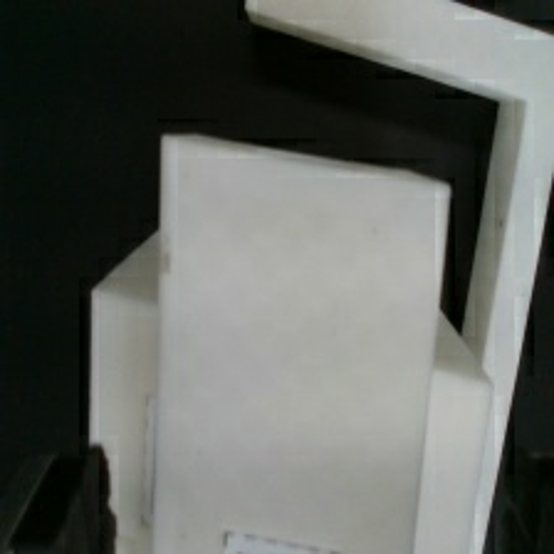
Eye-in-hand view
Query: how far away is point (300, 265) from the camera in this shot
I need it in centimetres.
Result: 8.2cm
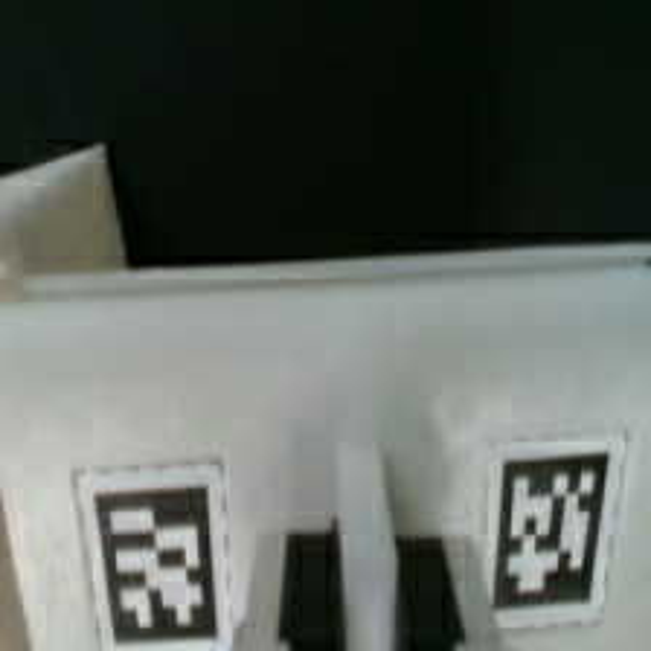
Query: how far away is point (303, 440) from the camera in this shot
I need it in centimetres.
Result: 11.0cm
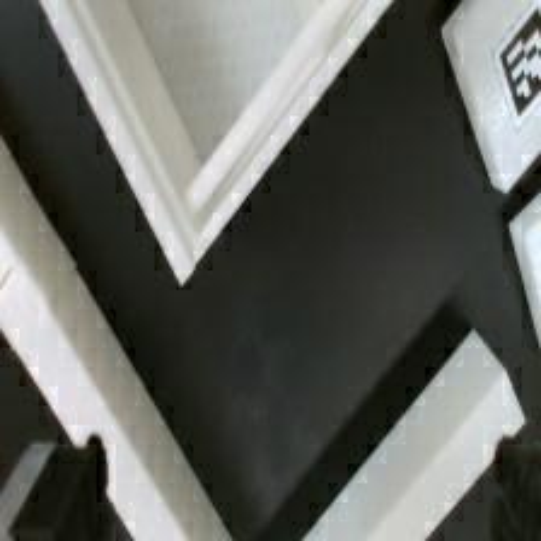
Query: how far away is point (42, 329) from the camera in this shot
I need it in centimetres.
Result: 17.3cm
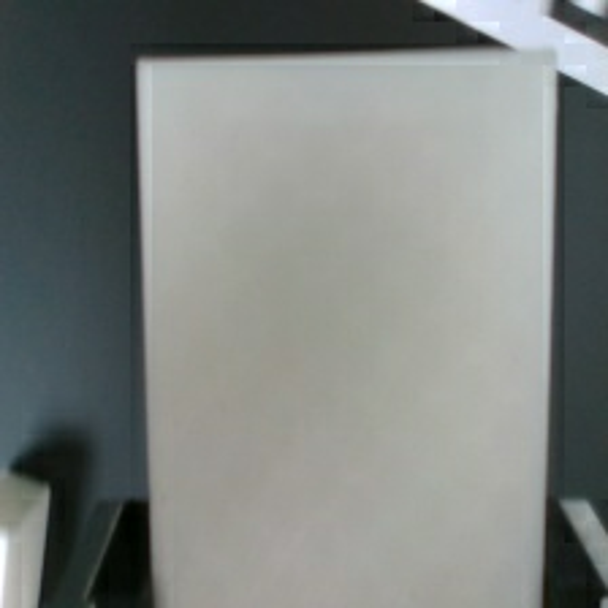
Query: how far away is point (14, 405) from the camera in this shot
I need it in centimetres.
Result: 19.7cm
